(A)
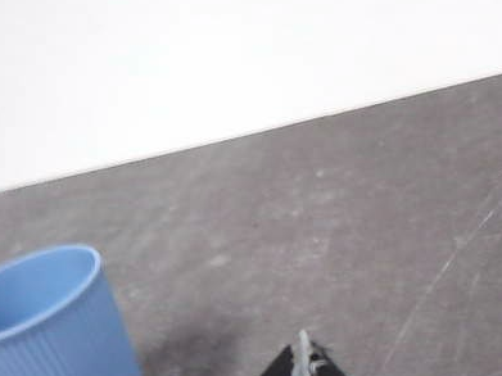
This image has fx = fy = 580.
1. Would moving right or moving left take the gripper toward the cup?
left
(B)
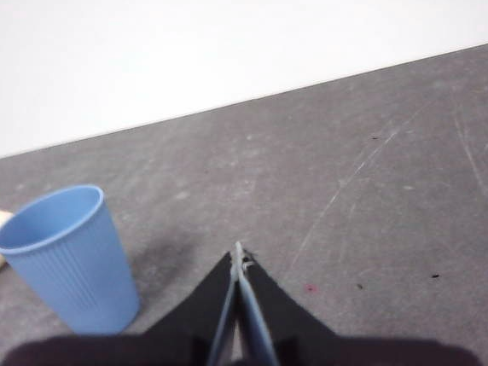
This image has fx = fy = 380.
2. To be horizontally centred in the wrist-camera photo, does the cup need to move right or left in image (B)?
right
